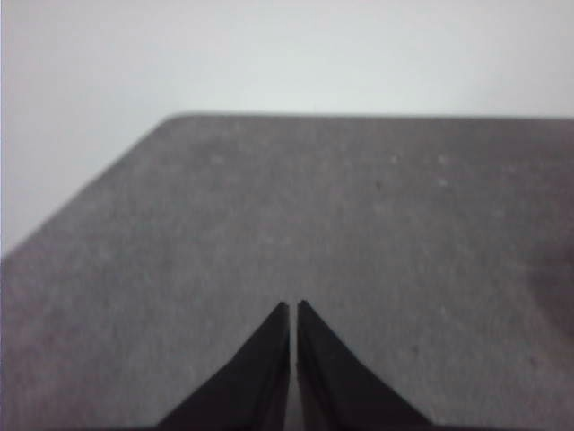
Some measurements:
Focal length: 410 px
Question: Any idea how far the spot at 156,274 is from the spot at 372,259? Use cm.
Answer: 18.1 centimetres

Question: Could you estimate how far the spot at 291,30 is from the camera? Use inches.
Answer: 25.4 inches

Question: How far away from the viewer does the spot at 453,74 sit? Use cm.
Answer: 67.0 centimetres

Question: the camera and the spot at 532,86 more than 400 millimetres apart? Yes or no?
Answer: yes

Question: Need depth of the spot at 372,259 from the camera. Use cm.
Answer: 35.1 centimetres

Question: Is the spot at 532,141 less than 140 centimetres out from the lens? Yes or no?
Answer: yes

